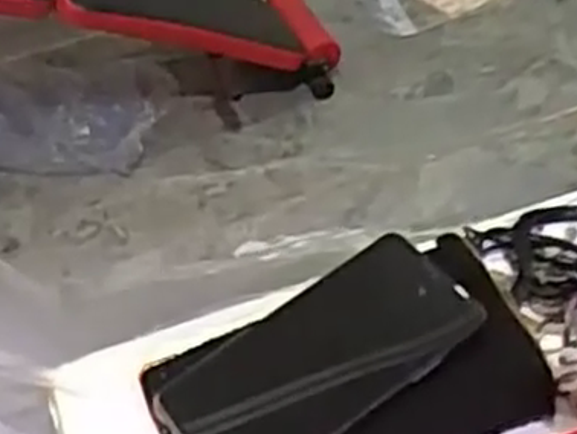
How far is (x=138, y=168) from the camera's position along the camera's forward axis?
1.765 metres

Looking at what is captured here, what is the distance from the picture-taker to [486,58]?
6.496 feet

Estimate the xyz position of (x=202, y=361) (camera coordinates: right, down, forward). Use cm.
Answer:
(-4.5, 7.6, 53.1)

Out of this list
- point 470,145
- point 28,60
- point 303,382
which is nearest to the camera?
point 303,382

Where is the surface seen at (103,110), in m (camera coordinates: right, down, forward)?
(-0.340, -0.194, 1.832)

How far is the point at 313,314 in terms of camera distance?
1.759 ft

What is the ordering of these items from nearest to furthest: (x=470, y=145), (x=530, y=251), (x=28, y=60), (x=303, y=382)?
(x=303, y=382) → (x=530, y=251) → (x=470, y=145) → (x=28, y=60)

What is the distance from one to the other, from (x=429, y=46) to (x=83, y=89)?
2.280 ft

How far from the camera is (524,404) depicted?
1.708 ft

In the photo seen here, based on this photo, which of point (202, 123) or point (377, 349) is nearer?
point (377, 349)

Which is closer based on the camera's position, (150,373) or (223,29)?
(150,373)

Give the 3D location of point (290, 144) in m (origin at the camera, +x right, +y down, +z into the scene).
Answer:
(0.004, -0.126, 1.753)

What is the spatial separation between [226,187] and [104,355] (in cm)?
122.0

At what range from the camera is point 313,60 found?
1.781 metres

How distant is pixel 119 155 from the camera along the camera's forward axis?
5.859 ft

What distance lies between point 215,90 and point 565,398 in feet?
4.549

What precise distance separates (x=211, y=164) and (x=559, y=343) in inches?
50.51

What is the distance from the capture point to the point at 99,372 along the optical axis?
550 mm

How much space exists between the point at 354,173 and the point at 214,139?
0.876 ft

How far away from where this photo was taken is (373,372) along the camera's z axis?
0.513 meters

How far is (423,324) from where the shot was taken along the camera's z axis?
0.522 m

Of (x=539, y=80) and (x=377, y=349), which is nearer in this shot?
(x=377, y=349)

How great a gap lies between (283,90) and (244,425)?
135.8cm
